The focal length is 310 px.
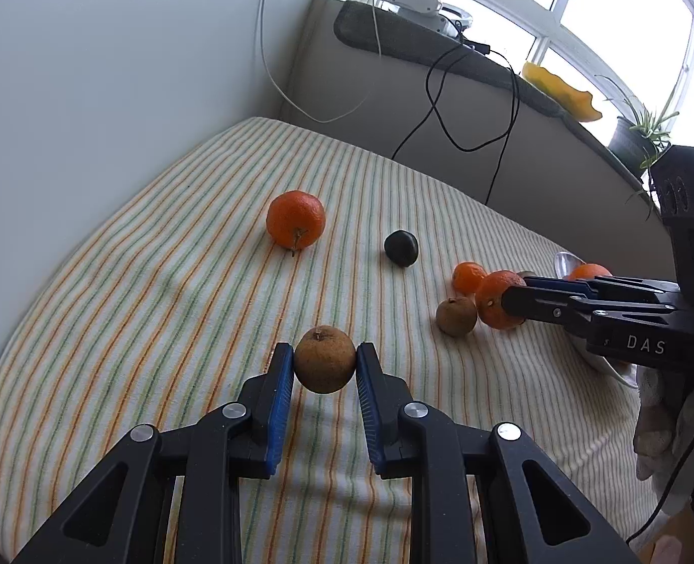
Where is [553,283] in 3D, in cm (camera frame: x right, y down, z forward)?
(13.9, 0.2, 17.4)

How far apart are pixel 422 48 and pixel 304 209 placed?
406mm

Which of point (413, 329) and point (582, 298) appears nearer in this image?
point (582, 298)

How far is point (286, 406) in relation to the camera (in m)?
0.094

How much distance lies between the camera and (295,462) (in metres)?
0.107

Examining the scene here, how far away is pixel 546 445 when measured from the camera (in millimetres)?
147

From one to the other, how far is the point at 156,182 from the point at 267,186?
91 millimetres

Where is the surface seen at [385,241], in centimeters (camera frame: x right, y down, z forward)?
(2.7, -2.9, 21.7)

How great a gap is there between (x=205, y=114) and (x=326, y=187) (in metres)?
0.139

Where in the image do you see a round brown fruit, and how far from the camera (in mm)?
(325, 359), 111 mm

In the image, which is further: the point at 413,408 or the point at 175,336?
the point at 175,336

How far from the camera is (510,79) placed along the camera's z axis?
382 millimetres

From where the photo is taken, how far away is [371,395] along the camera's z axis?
88 millimetres

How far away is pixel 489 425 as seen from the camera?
14.9 cm

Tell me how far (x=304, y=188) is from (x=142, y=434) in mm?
222

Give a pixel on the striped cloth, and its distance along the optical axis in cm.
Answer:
(154, 315), 12.9 cm

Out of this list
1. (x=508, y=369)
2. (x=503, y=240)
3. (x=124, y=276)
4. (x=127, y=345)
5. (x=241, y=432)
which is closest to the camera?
(x=241, y=432)

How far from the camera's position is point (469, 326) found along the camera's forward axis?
0.183 m

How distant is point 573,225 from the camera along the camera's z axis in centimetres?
54.5
